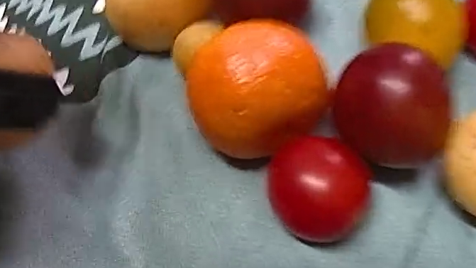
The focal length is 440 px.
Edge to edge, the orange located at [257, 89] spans 4 cm.
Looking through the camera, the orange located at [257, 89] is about 12 cm away.
